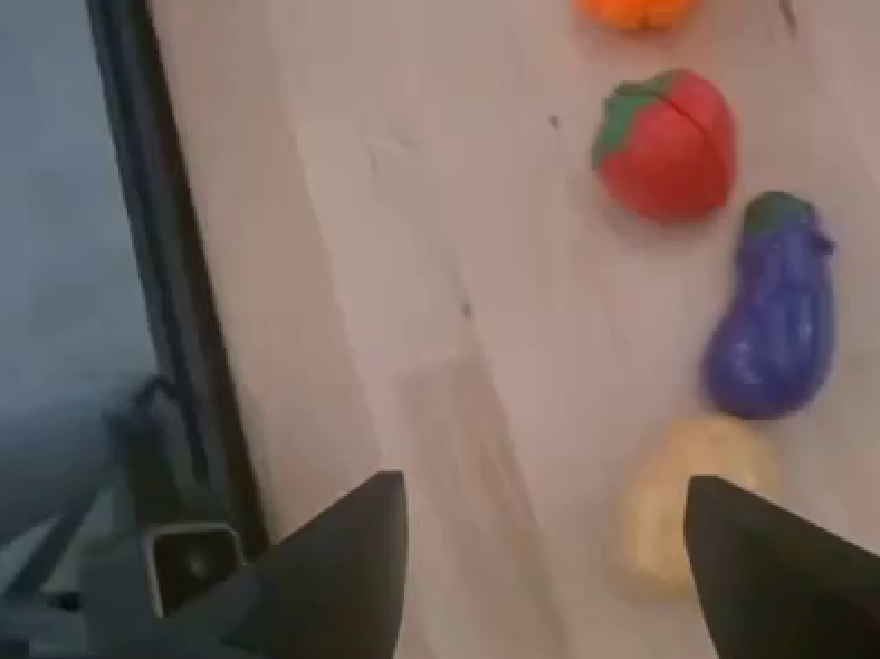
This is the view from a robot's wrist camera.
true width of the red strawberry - 4.2 cm
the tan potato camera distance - 20.3 cm
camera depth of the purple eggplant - 20.3 cm
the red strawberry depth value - 21.2 cm
